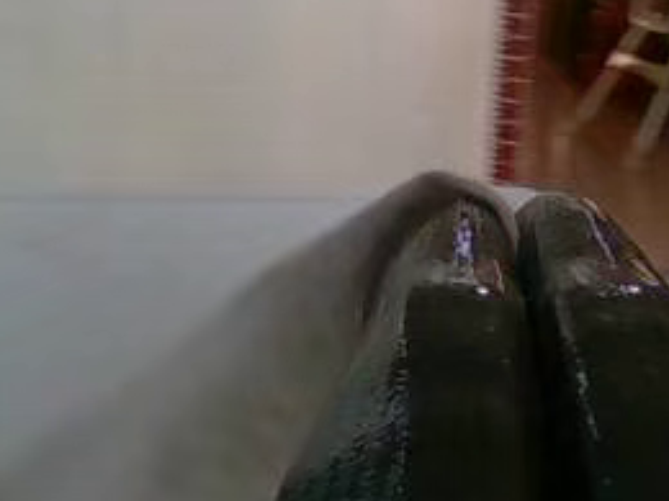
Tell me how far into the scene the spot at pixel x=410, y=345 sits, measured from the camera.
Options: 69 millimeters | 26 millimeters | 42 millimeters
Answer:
69 millimeters
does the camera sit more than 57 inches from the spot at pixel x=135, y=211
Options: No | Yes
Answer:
No
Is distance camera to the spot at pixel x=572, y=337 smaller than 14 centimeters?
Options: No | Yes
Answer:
Yes
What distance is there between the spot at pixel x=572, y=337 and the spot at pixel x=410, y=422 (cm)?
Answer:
1.3 centimeters.
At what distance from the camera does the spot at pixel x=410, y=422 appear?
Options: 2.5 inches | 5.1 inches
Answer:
2.5 inches
